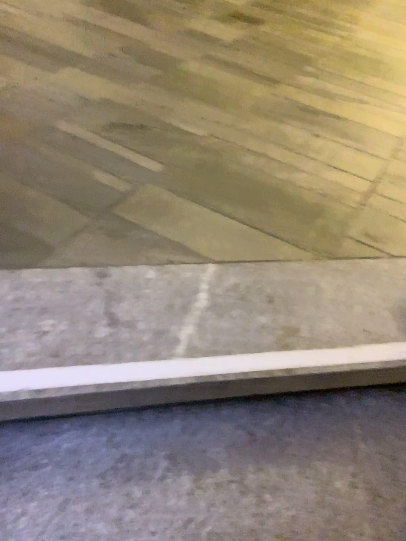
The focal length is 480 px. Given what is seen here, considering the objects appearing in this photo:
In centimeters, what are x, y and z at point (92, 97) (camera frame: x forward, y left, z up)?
(190, 44, 69)

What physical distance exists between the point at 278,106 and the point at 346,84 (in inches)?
23.1

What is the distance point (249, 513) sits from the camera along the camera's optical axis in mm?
956

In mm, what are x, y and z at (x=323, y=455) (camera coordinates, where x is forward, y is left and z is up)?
(1074, -270, -414)

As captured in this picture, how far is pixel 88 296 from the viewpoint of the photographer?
1118 millimetres

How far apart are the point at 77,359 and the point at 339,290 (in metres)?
0.69

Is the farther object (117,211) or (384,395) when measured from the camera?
(117,211)

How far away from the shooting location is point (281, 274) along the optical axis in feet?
4.20

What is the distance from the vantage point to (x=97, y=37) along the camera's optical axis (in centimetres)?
242

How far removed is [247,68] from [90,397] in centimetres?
198

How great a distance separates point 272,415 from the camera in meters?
1.13

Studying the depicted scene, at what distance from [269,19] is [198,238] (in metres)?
2.50

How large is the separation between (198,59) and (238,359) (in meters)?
1.85

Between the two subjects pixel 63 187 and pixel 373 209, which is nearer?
pixel 63 187

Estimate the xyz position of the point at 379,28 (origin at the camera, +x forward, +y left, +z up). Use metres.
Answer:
(3.57, -1.31, 1.80)

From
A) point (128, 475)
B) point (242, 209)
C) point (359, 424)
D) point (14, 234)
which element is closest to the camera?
point (128, 475)

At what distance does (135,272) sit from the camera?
3.94 feet

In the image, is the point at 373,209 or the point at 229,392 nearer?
the point at 229,392

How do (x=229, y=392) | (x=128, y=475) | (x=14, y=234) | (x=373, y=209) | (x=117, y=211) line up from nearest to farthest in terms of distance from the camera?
(x=128, y=475), (x=229, y=392), (x=14, y=234), (x=117, y=211), (x=373, y=209)

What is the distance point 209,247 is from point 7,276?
52 centimetres

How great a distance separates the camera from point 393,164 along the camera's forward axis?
1866 mm

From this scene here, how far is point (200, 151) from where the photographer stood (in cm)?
171

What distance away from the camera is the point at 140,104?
1.92m
